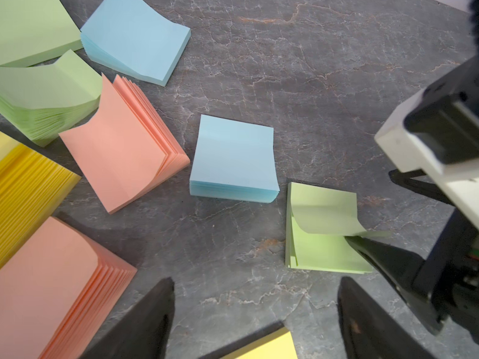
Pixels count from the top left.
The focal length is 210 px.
If you stood behind the camera looking the way it points, which hand would be on the side of the green page seen at (21, 28): right or left?
Answer: Left
If one person said the blue page seen at (233, 157) is left of the green page seen at (21, 28) and another said the green page seen at (21, 28) is left of the blue page seen at (233, 157), which claim would be wrong, the second claim or the first claim?
Answer: The first claim
Using screen coordinates where y increases downward, is the dy needed to move a cursor from the blue page seen at (233, 157) to the green page seen at (21, 28) positive or negative?
Answer: Negative
